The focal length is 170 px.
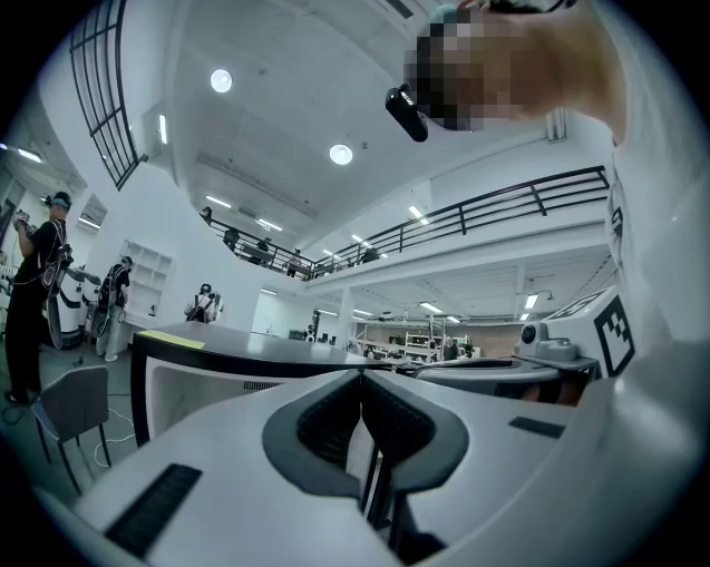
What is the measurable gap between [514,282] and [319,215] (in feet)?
19.55

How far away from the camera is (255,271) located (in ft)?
11.43

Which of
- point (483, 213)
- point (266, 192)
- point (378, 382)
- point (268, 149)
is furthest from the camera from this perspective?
point (266, 192)

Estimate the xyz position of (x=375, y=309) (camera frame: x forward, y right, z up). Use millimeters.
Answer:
(4725, 570, -731)

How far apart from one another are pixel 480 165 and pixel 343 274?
152.10 inches

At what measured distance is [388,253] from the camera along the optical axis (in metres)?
3.59

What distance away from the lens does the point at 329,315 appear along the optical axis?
5.51m

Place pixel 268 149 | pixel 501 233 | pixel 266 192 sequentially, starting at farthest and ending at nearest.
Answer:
pixel 266 192, pixel 268 149, pixel 501 233

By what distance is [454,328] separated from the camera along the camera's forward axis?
5677mm

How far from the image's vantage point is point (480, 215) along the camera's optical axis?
88.83 inches

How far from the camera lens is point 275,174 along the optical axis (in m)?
4.29

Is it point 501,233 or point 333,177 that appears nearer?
point 501,233

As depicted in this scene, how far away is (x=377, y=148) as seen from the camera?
323.2 centimetres

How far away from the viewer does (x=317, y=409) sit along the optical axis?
6.3 centimetres

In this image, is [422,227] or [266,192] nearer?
[422,227]

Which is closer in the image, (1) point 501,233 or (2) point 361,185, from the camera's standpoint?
(1) point 501,233

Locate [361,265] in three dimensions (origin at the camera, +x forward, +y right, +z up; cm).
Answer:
(369.8, 14.8, 39.5)

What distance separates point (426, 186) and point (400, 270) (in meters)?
2.30

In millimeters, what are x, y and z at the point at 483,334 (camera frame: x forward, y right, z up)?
(4892, 4473, -1786)

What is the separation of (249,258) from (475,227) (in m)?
5.53

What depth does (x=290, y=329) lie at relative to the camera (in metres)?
5.19

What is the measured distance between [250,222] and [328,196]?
10.837 ft

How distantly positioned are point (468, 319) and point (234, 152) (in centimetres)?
913.3
